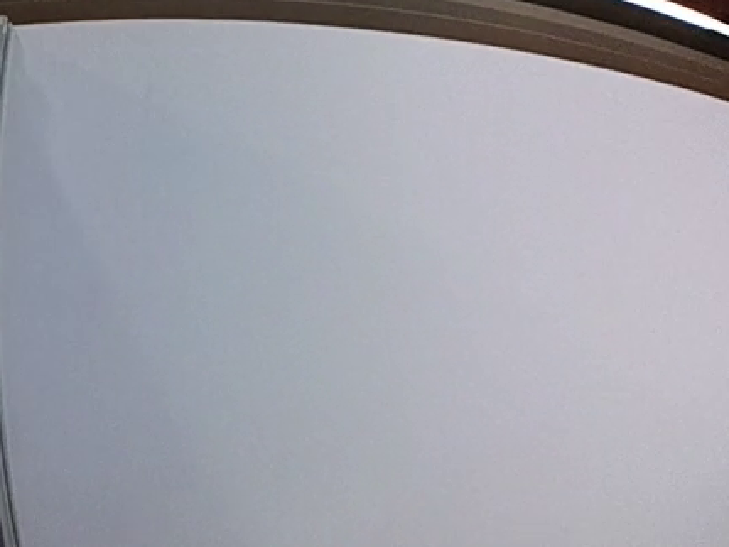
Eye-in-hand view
The 3D distance between the spot at pixel (468, 48) and the spot at pixel (259, 286) comes to 39.1 cm.
In this image, the depth of the spot at pixel (259, 286) is roughly 61.7 cm.
The real-world distance between the spot at pixel (613, 497) and the spot at pixel (599, 90) is approximately 58.0 cm.
In camera coordinates, the spot at pixel (171, 308) has a depth of 59.4 cm.
The distance from the spot at pixel (719, 134) to the spot at pixel (171, 308) is 85.0 cm.
Between the spot at pixel (719, 134) and the spot at pixel (468, 48), the lens is nearest to the spot at pixel (468, 48).
